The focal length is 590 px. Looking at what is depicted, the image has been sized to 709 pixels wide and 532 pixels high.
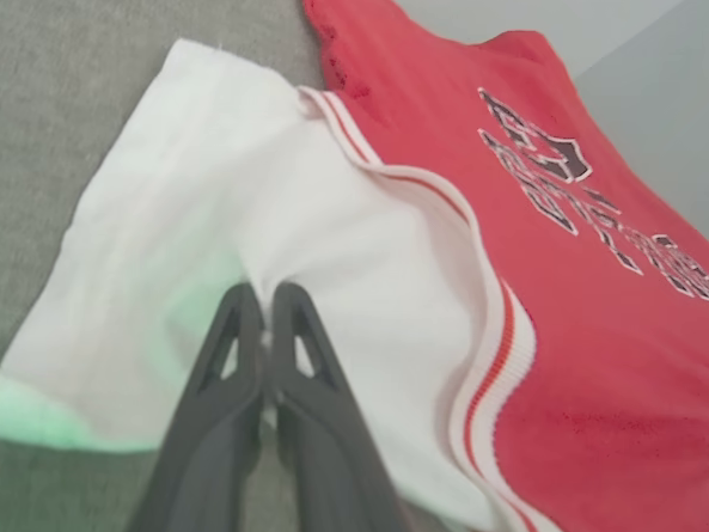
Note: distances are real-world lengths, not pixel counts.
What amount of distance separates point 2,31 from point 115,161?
5.1cm

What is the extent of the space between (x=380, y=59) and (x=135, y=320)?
0.575ft

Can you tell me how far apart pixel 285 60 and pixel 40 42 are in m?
0.099

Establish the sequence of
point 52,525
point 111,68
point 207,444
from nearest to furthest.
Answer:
1. point 207,444
2. point 52,525
3. point 111,68

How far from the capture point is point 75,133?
149 millimetres

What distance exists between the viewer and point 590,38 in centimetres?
67.7

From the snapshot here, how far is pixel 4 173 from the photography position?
0.432 feet

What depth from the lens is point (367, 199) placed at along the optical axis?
177mm

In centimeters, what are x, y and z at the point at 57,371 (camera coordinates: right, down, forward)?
(-6.3, 2.3, 12.0)

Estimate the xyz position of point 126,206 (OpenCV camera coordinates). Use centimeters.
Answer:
(-5.9, -1.5, 14.5)

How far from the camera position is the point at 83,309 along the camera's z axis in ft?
0.423

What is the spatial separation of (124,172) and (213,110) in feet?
0.111

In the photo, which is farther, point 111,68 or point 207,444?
point 111,68

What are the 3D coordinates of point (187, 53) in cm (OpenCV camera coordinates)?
(-5.4, -6.9, 18.0)

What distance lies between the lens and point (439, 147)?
24.0 centimetres

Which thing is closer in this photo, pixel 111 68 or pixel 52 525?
pixel 52 525

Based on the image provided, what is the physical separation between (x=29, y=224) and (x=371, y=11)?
210 mm

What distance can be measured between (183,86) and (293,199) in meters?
0.051

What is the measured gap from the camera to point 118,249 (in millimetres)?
138

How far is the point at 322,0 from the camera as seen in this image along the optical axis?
0.260 meters

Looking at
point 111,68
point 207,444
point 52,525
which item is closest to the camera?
point 207,444

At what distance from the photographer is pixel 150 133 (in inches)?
6.24
